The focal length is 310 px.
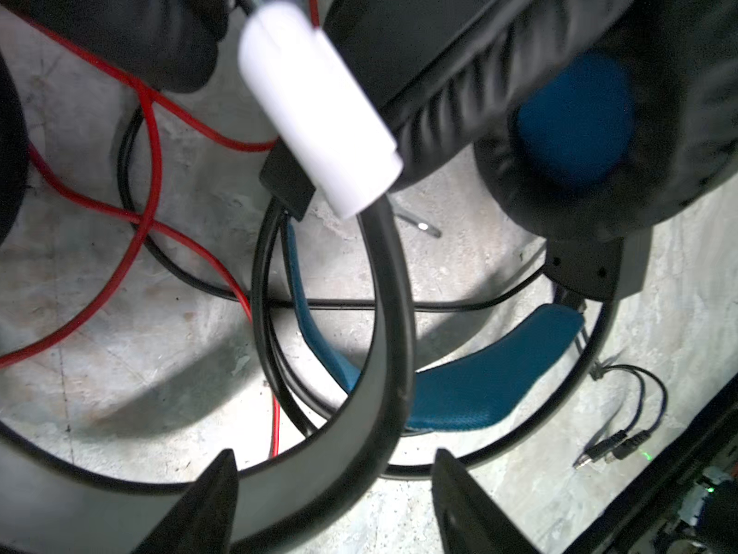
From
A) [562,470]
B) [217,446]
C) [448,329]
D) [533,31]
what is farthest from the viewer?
[562,470]

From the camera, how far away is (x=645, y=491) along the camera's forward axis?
30.9 cm

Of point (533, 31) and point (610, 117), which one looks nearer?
point (533, 31)

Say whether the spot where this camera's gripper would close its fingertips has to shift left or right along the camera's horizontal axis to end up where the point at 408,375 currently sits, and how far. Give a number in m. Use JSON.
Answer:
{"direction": "right", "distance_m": 0.021}

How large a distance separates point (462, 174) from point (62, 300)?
202 millimetres

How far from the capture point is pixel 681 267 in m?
0.288

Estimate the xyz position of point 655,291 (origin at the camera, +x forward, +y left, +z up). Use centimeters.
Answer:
(27.8, -22.7, -1.1)

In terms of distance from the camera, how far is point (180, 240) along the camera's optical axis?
0.127 metres

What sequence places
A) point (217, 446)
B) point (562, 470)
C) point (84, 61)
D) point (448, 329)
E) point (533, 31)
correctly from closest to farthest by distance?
point (533, 31), point (84, 61), point (217, 446), point (448, 329), point (562, 470)

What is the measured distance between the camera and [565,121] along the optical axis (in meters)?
0.143

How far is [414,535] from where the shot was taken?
206 mm

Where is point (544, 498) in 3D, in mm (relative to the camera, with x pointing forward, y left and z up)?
(256, -136, -162)

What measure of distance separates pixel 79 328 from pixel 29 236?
0.038m

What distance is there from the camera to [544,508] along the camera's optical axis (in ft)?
0.847

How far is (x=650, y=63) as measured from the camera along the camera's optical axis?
4.24 inches

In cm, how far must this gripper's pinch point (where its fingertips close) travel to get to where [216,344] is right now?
8.1

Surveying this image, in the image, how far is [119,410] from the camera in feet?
0.411

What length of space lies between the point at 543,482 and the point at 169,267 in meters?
0.296

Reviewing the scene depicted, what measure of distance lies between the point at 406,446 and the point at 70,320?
0.606ft

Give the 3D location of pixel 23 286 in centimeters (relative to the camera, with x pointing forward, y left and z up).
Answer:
(10.6, 13.6, -0.3)

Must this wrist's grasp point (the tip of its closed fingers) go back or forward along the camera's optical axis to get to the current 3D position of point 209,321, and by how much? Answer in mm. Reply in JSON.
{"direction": "forward", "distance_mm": 45}

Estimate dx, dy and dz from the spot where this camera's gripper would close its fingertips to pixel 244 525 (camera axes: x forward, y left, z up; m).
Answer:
(0.003, 0.029, -0.022)

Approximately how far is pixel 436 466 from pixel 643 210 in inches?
4.45

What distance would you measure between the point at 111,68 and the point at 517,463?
31.6cm

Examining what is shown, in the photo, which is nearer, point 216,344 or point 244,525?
point 244,525

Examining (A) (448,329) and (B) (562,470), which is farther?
(B) (562,470)

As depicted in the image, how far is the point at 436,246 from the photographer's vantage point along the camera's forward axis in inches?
7.25
